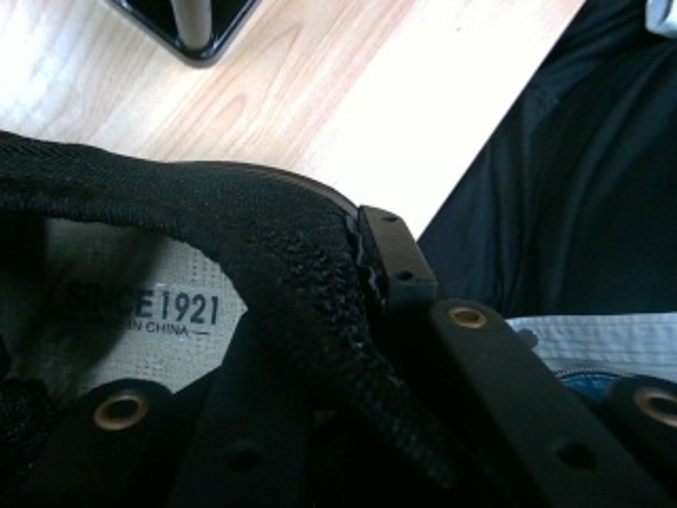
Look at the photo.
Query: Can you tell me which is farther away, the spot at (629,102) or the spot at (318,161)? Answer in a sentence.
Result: The spot at (629,102) lies farther out.
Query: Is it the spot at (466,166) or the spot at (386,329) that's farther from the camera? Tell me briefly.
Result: The spot at (466,166).
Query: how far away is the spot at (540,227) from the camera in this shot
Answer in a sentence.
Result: I'd estimate 13.4 inches.
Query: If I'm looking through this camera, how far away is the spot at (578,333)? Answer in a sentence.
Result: It's 12.3 inches away.
